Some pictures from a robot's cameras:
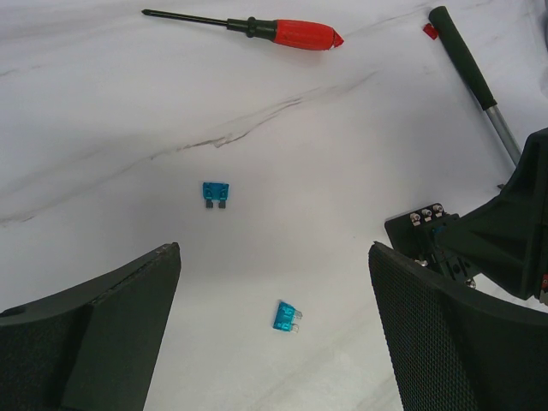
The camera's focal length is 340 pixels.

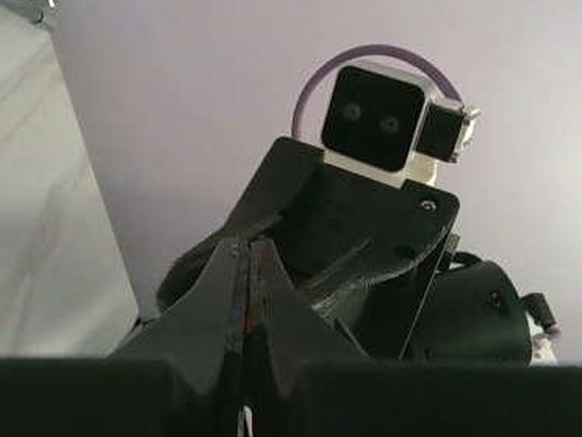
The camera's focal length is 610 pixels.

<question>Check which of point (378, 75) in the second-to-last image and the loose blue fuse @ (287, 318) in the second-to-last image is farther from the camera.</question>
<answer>Point (378, 75) in the second-to-last image.</answer>
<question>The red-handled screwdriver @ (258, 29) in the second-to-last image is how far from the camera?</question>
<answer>Approx. 28.9 centimetres.</answer>
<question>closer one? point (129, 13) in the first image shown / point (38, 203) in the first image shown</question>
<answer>Point (38, 203) in the first image shown.</answer>
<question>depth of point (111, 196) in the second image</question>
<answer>Approx. 79.7 centimetres.</answer>
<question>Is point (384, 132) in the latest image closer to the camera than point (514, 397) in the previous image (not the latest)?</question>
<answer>No.</answer>
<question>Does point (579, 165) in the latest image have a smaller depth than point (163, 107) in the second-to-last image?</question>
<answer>No.</answer>
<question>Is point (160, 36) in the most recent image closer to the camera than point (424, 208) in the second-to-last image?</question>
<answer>No.</answer>
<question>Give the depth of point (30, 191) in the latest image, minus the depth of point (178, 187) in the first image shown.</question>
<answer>33.2 centimetres.</answer>
